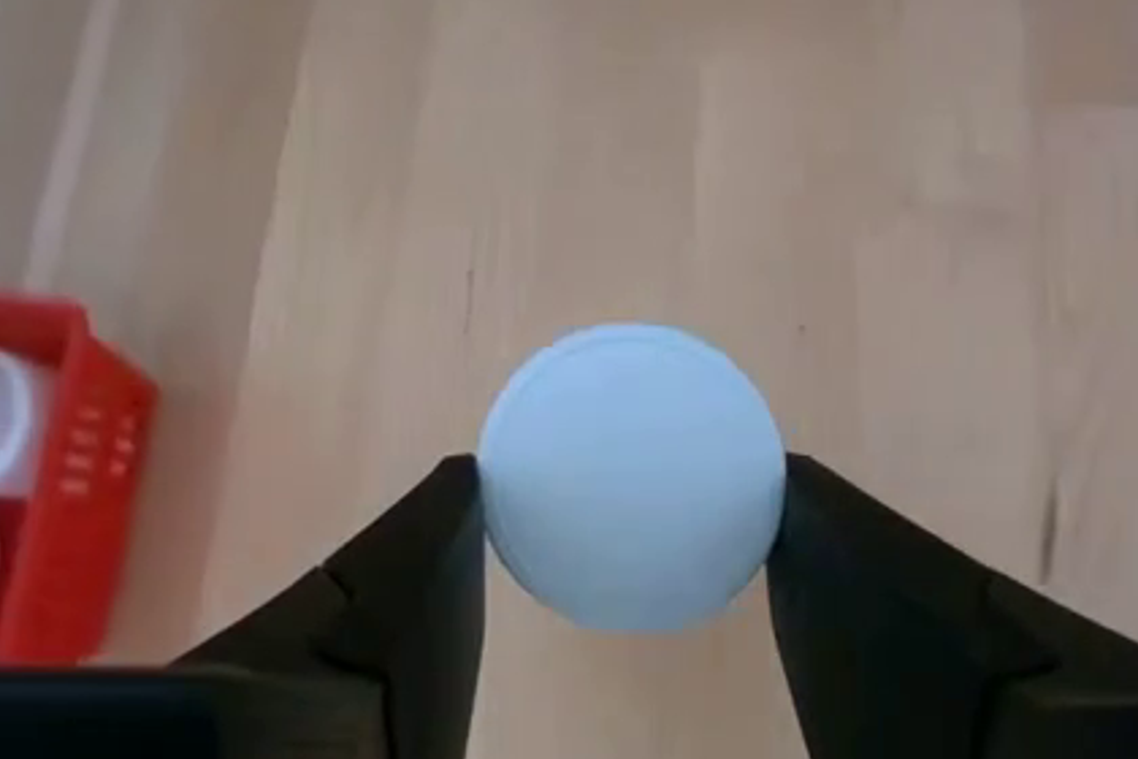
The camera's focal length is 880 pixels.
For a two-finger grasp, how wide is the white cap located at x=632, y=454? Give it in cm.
3.3 cm
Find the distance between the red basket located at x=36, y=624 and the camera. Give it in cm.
23.6 cm
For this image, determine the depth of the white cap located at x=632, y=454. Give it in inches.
3.9 in
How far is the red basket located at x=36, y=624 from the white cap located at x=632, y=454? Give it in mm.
209 mm
